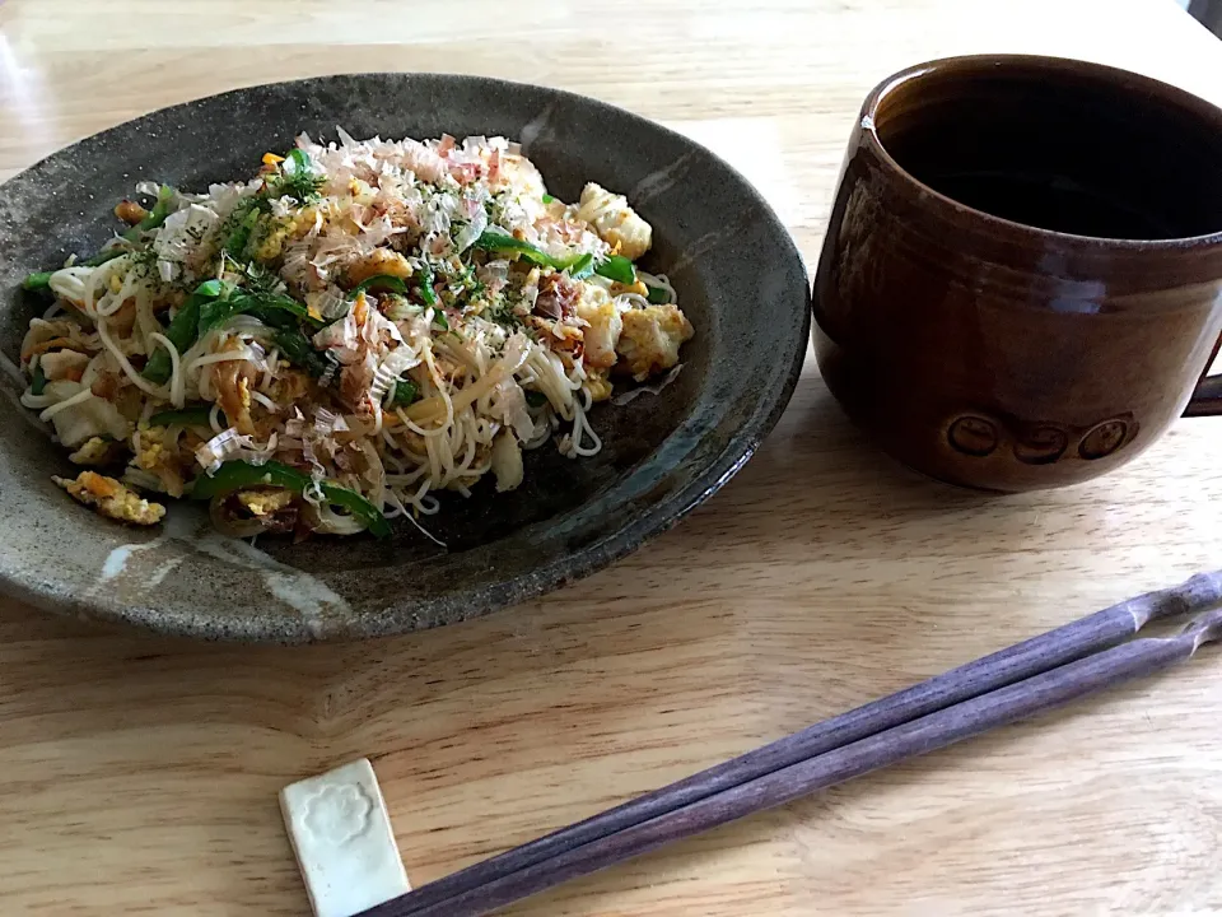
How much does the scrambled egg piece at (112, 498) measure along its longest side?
0.028 meters
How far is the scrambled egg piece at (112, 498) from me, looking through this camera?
0.353 meters
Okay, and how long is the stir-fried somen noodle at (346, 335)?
0.173 meters
